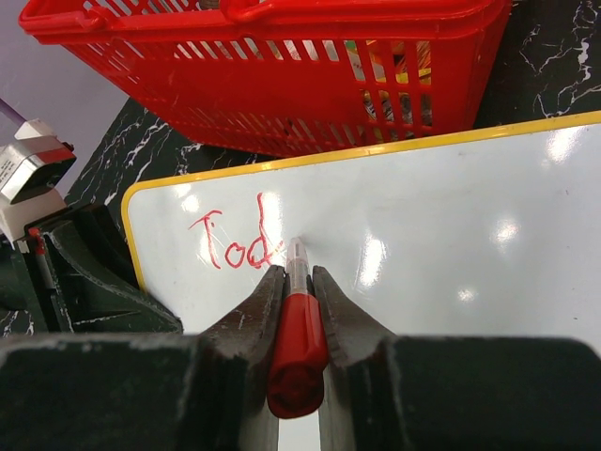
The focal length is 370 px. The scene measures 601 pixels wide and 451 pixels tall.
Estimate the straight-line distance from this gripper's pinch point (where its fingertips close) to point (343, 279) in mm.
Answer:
96

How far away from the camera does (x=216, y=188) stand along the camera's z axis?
261 millimetres

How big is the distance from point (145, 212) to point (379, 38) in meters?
0.212

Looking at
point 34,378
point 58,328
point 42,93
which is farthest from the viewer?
point 42,93

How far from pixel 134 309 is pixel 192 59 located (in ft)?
0.711

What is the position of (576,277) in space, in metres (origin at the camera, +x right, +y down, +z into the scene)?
(0.140, 0.025, 0.187)

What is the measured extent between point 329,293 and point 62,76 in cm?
71.4

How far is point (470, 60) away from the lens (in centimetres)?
20.8

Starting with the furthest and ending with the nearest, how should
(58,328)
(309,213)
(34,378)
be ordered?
(58,328) > (309,213) > (34,378)

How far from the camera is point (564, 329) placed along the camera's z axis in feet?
0.638

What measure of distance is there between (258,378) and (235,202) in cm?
20.3

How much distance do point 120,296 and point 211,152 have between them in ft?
0.995

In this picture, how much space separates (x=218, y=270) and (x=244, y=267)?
23mm

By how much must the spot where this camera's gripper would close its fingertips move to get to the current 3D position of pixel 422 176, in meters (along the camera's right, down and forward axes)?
(0.067, -0.049, 0.055)

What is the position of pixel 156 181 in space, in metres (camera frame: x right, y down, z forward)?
(-0.113, -0.037, 0.281)

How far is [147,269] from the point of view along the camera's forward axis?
0.301m

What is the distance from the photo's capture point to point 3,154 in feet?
0.814

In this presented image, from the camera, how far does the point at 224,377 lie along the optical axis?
45 mm

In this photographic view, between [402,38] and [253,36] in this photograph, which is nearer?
[402,38]

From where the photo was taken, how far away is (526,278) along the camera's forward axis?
197 mm

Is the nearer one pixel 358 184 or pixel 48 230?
pixel 358 184

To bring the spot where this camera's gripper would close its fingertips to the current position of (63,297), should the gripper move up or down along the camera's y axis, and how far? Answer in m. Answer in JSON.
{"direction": "down", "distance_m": 0.032}

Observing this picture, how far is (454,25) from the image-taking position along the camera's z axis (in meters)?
0.176

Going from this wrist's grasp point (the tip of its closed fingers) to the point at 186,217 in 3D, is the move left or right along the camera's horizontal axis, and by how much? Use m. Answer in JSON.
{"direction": "left", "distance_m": 0.087}

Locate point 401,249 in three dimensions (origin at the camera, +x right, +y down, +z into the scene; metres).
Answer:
(0.058, 0.012, 0.220)

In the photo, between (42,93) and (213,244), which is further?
(42,93)

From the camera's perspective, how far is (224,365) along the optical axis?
0.043 m
